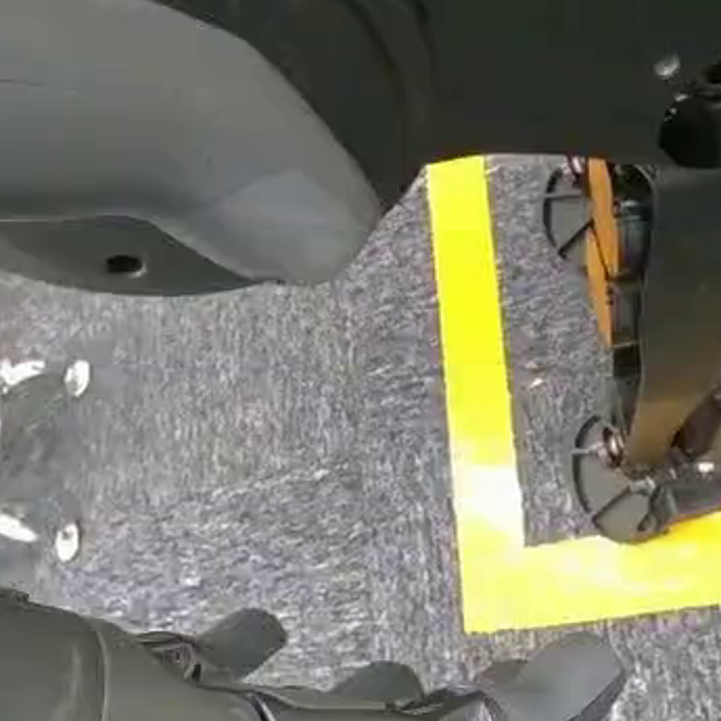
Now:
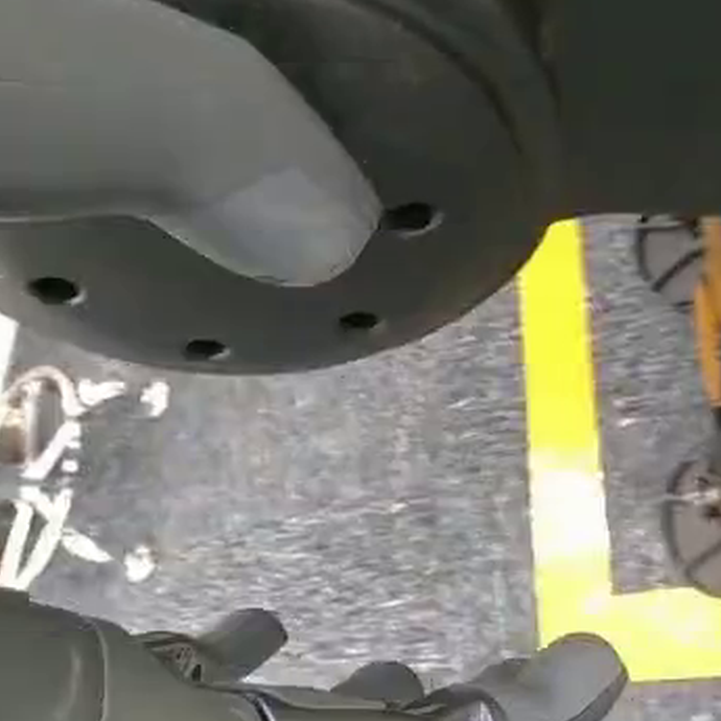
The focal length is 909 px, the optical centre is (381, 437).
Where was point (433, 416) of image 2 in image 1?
[353, 384]
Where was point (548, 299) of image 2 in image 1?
[459, 267]
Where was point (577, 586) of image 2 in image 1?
[494, 540]
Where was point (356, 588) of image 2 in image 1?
[283, 554]
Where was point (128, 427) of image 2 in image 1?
[51, 406]
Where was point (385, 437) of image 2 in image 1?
[308, 406]
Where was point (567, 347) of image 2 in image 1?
[480, 313]
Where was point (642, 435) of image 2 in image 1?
[552, 394]
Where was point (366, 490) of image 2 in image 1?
[291, 458]
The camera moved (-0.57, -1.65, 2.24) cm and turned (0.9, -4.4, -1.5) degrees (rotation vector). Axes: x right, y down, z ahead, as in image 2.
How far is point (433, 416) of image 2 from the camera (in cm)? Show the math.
In image 1: (353, 384)
Lens distortion: small
Without the rotation = (353, 384) rotated by (-0.9, 4.4, 1.5) degrees = (424, 398)
Shift in y = 398 - 416 = -18 px
Pixels from centre = 398 - 437 = -39 px
Depth = (focal length × move down - pixels from centre × move ahead) / shift = (909 × (-1.65) - (-39) × 2.24) / (-18) = (-1499.85 - (-87.36)) / (-18) = -1412.49 / (-18) = 78.5 cm
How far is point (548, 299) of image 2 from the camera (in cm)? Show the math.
In image 1: (459, 267)
Lens distortion: small
Without the rotation = (459, 267) rotated by (-0.9, 4.4, 1.5) degrees = (534, 283)
Shift in y = 283 - 299 = -16 px
Pixels from centre = 283 - 437 = -154 px
Depth = (focal length × move down - pixels from centre × move ahead) / shift = (909 × (-1.65) - (-154) × 2.24) / (-16) = (-1499.85 - (-344.96)) / (-16) = -1154.89 / (-16) = 72.2 cm
